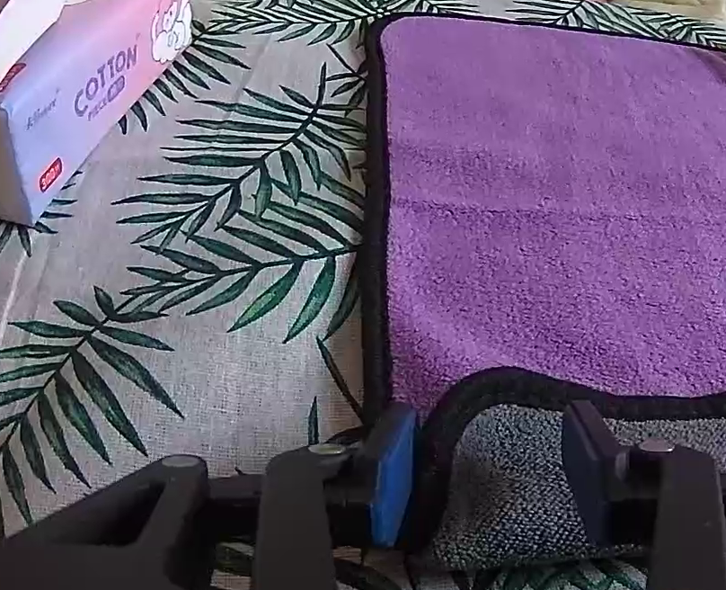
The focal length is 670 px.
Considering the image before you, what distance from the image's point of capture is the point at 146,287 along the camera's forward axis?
0.215 m

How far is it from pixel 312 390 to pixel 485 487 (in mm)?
61

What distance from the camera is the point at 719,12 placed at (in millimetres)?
493

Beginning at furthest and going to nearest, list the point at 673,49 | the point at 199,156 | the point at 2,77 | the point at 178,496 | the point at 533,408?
the point at 673,49 > the point at 199,156 > the point at 2,77 > the point at 533,408 > the point at 178,496

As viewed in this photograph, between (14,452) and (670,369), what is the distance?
0.200m

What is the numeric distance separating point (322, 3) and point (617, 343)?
0.951 ft

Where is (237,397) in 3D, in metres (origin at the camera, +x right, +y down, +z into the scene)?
(-0.036, 0.029, 0.186)

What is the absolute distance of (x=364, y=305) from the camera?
0.696ft

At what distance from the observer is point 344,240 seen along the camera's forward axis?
9.20 inches

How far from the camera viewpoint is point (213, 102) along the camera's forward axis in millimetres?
299

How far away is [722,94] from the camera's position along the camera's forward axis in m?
0.334

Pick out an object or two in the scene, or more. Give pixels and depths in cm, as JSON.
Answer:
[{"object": "purple towel", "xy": [652, 199], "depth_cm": 25.8}, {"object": "tissue pack", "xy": [41, 91], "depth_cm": 21.5}]

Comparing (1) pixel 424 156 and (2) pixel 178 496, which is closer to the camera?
(2) pixel 178 496

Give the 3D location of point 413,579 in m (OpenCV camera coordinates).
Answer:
(0.010, 0.070, 0.154)

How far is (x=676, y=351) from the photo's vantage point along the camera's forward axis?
0.202m

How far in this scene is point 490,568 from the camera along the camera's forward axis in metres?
0.155

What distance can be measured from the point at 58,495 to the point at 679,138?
0.976 ft

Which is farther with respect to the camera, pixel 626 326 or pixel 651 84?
pixel 651 84
